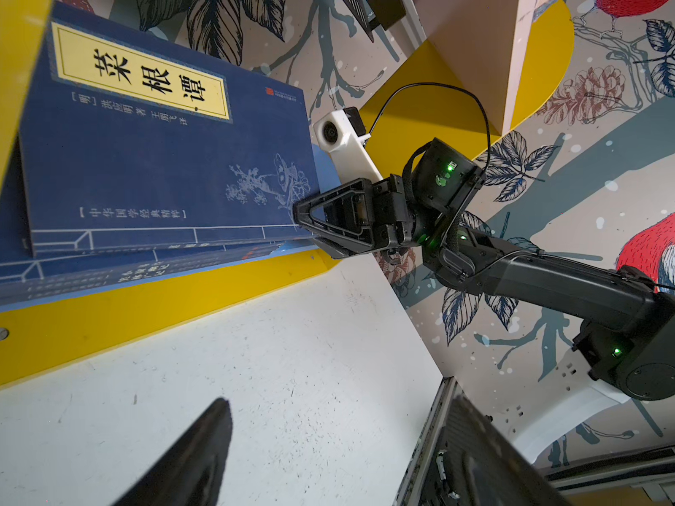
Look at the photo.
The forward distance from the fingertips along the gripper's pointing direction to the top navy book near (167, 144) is 125 millimetres.
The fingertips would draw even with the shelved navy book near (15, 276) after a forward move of 40 millimetres.
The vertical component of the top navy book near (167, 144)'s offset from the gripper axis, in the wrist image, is 61 millimetres up.
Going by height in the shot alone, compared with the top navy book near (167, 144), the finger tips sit lower.
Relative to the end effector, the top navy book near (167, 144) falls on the left.
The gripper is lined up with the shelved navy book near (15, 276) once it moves 131 millimetres left and 25 millimetres up.
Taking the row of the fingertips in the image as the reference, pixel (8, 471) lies below it.
